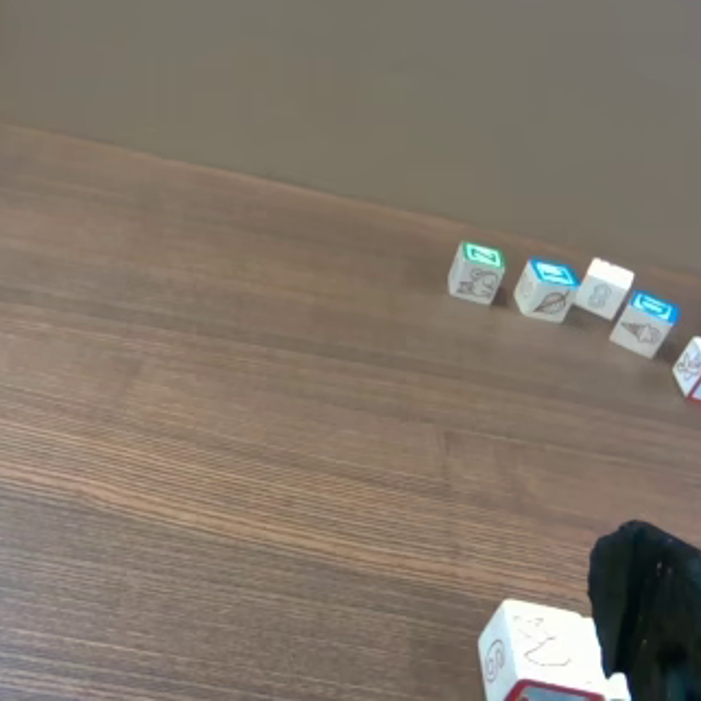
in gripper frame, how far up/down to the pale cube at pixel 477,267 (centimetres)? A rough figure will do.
Down 12 cm.
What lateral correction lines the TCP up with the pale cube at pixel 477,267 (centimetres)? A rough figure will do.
Right 14 cm.
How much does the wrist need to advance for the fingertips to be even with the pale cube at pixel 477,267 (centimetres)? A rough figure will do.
Approx. 38 cm.
